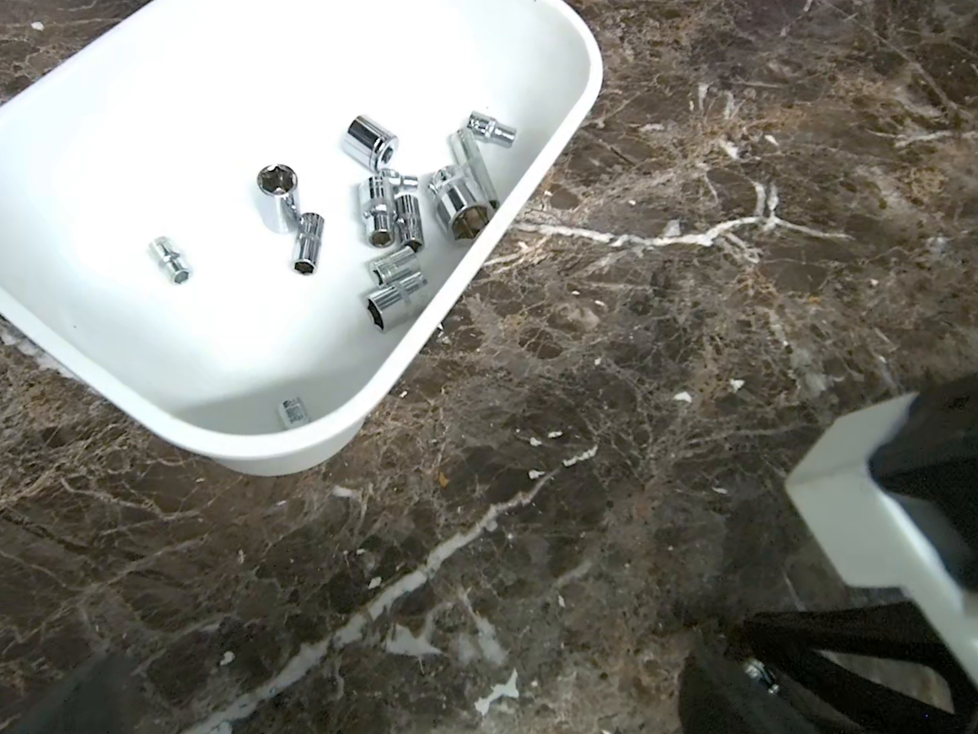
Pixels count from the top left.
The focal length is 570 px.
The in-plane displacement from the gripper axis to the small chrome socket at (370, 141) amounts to 2.1 centimeters to the left and 5.3 centimeters up.
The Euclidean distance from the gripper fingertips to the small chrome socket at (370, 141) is 23.7 centimeters.
